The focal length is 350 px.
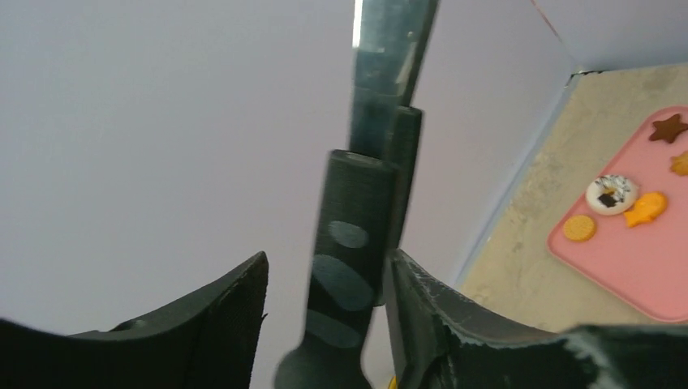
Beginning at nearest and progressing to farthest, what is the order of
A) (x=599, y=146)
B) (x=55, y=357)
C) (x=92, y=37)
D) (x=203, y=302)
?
1. (x=55, y=357)
2. (x=203, y=302)
3. (x=92, y=37)
4. (x=599, y=146)

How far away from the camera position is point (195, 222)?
0.54 meters

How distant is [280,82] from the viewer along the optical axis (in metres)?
0.55

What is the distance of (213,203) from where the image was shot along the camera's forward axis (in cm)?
54.3

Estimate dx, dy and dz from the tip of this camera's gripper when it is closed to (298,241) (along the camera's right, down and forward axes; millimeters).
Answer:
(-82, 52, 462)

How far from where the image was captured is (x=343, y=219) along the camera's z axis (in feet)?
0.40

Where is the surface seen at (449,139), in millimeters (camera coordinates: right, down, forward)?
(197, -115, 689)

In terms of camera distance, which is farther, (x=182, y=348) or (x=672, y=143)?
(x=672, y=143)

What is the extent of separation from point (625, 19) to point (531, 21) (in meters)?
0.16

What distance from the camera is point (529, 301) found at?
1.945ft

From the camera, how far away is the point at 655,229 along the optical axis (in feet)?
1.64

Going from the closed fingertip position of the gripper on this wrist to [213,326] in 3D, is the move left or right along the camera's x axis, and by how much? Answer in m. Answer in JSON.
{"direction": "left", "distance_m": 0.023}

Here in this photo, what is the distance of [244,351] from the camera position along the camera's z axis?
0.11 m

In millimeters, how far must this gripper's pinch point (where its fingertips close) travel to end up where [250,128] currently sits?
442

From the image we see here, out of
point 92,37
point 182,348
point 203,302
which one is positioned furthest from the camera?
point 92,37

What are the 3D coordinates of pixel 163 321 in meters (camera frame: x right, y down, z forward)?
(-0.040, 0.027, 0.075)

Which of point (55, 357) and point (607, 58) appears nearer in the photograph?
point (55, 357)

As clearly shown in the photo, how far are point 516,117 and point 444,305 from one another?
765 mm

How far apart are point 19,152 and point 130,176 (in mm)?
118

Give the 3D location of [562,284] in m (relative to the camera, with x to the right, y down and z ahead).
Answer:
(0.349, 0.141, 0.565)

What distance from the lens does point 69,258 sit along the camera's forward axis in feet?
1.55

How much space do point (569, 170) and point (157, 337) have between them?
2.458 feet

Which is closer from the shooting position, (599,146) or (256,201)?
(256,201)

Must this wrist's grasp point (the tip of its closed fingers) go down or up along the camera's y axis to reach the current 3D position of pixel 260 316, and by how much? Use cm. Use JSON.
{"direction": "down", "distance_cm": 2.0}

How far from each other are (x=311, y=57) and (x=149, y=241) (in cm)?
37.8

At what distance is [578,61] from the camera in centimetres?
76.9

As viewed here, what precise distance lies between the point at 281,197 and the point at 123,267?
0.25 meters
